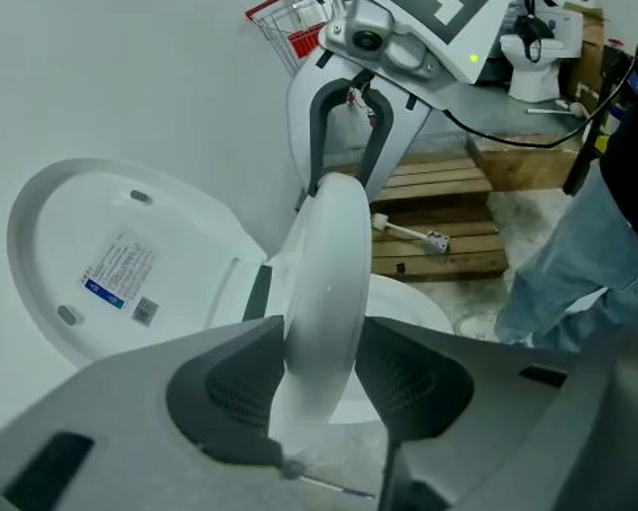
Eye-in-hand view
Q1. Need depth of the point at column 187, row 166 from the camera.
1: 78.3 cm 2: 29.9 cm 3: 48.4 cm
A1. 3

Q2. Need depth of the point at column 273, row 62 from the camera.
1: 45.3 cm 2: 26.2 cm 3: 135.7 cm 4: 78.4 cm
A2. 4

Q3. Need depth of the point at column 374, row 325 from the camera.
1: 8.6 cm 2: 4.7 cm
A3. 1

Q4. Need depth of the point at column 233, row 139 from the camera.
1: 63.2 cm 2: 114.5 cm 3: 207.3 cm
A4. 1

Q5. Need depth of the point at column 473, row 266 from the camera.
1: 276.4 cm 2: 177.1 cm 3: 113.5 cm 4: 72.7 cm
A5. 4

